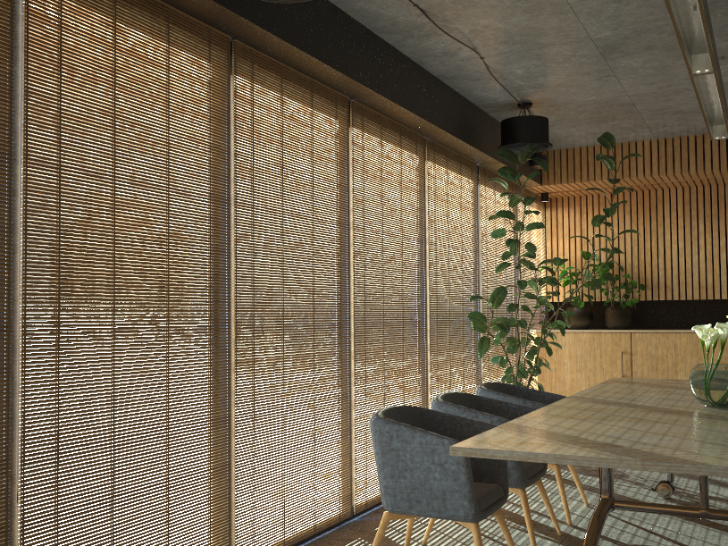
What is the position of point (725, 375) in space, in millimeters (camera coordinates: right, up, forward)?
(2039, -580, 4506)

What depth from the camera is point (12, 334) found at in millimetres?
3167

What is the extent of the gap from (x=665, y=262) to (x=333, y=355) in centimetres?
612

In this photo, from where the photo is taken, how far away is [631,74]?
6.79 metres

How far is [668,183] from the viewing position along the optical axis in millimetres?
9856

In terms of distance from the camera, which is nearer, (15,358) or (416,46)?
(15,358)

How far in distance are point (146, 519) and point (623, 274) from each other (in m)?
8.12

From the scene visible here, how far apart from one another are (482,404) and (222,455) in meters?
1.96

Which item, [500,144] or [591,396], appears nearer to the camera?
[591,396]

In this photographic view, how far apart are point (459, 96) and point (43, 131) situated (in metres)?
4.66

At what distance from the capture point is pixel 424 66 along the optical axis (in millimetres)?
6483

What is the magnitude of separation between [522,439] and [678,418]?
44.7 inches

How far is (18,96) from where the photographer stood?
3237 mm

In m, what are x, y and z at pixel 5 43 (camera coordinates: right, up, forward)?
(-1.44, 0.92, 3.16)

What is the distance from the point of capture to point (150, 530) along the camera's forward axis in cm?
381

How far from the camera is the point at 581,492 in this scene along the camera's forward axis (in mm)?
6068

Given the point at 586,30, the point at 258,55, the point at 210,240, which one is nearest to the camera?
the point at 210,240

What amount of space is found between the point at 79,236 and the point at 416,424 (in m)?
2.27

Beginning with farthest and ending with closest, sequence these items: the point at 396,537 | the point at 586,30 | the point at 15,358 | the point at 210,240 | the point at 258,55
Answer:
the point at 586,30
the point at 396,537
the point at 258,55
the point at 210,240
the point at 15,358

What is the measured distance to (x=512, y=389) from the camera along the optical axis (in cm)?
634

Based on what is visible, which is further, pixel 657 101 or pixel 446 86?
pixel 657 101

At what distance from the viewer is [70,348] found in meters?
3.40

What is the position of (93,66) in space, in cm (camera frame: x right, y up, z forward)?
(-123, 94, 359)
